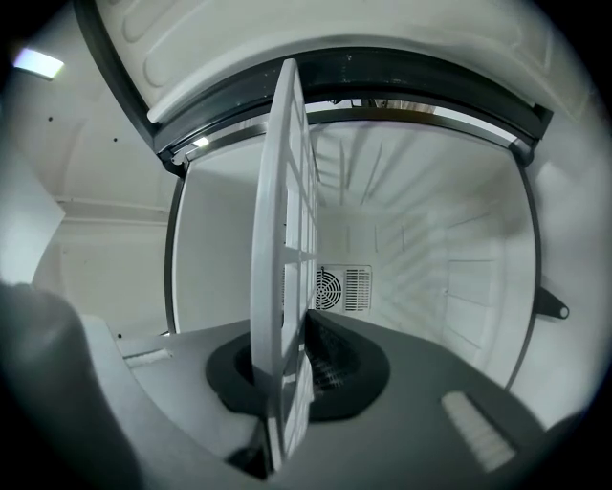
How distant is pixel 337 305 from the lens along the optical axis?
0.950 ft

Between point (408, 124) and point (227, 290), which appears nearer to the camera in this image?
point (408, 124)

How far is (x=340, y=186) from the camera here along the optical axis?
0.216 m

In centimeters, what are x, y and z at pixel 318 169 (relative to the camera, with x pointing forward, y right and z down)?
(17.7, 1.9, -9.4)

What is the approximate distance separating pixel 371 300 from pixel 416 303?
10.8 cm

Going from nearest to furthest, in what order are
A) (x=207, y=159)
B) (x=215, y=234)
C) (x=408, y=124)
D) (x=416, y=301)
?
(x=408, y=124) < (x=207, y=159) < (x=215, y=234) < (x=416, y=301)

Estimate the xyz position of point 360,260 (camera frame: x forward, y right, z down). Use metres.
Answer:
(0.292, 0.119, 0.039)

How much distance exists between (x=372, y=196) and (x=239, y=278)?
284 mm

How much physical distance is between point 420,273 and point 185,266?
1.374 feet

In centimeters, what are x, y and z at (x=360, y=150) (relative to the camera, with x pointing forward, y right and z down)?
(13.8, 6.1, -10.1)

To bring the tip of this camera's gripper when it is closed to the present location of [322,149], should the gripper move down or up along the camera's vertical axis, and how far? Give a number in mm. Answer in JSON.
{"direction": "up", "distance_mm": 153}

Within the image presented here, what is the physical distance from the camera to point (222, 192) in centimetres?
20.4

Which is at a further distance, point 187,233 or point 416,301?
point 416,301

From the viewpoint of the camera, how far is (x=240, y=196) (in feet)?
0.769

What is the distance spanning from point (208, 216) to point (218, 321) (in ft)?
0.535

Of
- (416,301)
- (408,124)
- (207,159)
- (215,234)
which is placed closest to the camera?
(408,124)

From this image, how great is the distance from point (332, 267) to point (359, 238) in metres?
0.084

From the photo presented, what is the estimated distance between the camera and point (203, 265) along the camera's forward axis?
0.591 feet

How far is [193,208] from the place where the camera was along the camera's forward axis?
0.165 metres

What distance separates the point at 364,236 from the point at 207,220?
29.0 centimetres

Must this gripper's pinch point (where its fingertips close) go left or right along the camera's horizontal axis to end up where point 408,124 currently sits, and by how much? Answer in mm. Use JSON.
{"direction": "right", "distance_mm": 104}

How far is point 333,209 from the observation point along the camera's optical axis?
30.1cm

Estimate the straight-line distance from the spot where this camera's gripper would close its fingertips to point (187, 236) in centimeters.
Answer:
16.5

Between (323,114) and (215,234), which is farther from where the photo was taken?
(215,234)

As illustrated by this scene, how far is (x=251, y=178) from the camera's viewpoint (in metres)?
0.193

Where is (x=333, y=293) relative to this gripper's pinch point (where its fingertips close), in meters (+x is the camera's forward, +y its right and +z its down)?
(0.188, 0.068, 0.055)

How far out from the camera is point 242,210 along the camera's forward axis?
0.832 feet
